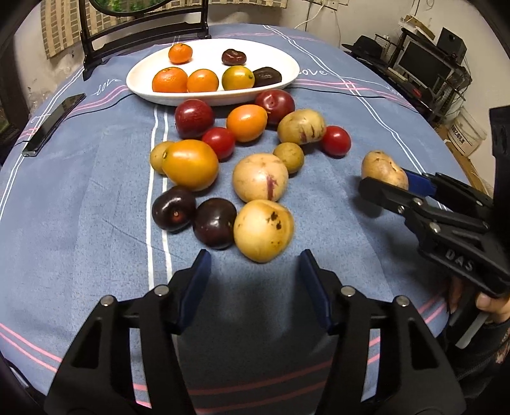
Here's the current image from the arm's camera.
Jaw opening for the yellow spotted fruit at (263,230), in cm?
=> My estimate is 3.4 centimeters.
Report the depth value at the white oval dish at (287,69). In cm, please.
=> It's roughly 24.5 centimeters from the lens.
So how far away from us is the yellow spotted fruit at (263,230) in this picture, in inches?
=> About 4.0 inches.
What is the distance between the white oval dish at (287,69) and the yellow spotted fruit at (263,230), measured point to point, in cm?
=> Somewhere around 26.4 centimeters.
